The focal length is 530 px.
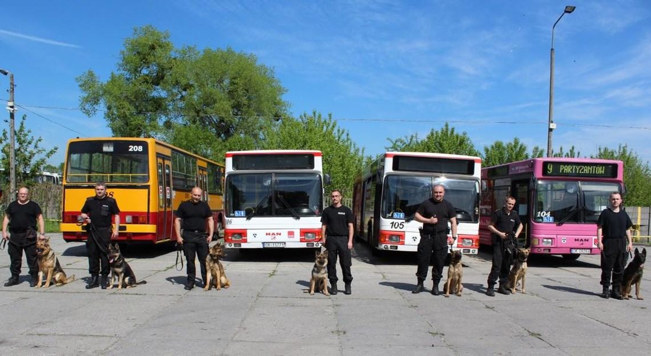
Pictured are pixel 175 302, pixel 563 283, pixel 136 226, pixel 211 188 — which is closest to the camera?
pixel 175 302

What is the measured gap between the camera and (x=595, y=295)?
988 centimetres

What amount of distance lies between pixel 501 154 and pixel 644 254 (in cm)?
4197

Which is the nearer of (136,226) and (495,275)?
(495,275)

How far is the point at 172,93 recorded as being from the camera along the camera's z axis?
145 feet

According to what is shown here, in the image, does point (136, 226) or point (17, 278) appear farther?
point (136, 226)

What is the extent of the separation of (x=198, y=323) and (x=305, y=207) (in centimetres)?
670

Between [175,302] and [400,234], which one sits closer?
[175,302]

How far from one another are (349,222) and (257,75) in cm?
3774

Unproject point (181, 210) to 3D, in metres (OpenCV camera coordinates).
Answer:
(-2.50, 0.57, 9.29)

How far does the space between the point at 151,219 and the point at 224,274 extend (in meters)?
5.00

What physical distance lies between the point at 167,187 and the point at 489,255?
10.6m

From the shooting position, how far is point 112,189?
13.9m

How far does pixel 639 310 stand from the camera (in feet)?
27.9

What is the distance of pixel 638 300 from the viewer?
30.8 feet

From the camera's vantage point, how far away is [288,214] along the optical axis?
13281 millimetres

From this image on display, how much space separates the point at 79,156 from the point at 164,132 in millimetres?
29905

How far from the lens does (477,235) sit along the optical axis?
1300 cm

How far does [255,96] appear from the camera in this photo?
44.9 meters

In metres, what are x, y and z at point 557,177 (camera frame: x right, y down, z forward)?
(5.96, -0.02, 13.67)

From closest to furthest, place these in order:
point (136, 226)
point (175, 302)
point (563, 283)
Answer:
1. point (175, 302)
2. point (563, 283)
3. point (136, 226)

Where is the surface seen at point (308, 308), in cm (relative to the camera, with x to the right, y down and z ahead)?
(-25, 196, 797)

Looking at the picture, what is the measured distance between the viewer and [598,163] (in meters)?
13.8
